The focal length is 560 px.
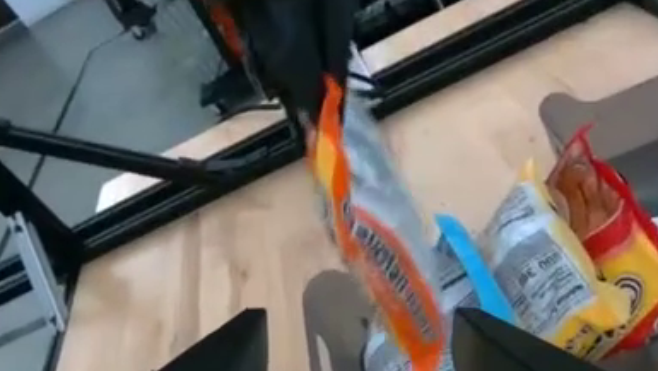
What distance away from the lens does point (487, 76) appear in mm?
633

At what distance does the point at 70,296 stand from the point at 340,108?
22.67 inches

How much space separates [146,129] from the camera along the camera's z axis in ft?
9.999

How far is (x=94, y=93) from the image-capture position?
3902 mm

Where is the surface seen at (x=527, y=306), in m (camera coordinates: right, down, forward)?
(0.105, 0.065, 0.292)

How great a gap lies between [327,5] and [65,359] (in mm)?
525

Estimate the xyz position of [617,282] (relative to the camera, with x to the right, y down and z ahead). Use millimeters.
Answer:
(145, 49, 280)

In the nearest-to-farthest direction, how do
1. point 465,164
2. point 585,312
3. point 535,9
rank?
point 585,312 < point 465,164 < point 535,9

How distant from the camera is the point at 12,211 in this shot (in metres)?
0.640

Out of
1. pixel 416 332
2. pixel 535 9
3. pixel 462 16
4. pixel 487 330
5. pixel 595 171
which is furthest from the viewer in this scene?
pixel 462 16

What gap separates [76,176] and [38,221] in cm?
259.2

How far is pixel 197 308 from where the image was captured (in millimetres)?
550

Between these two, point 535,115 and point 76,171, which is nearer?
point 535,115

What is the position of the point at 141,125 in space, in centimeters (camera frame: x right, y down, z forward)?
(-106.3, -33.3, 311.1)

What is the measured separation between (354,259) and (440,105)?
456 mm

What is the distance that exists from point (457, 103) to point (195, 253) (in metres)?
0.336

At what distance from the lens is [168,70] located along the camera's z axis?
3560 millimetres

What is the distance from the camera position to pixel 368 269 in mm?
204

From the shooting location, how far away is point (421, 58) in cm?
68.6

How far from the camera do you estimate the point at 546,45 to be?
62.9cm

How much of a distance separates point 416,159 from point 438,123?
5.8cm

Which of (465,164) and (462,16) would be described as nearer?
(465,164)

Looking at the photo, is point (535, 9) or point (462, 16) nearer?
point (535, 9)
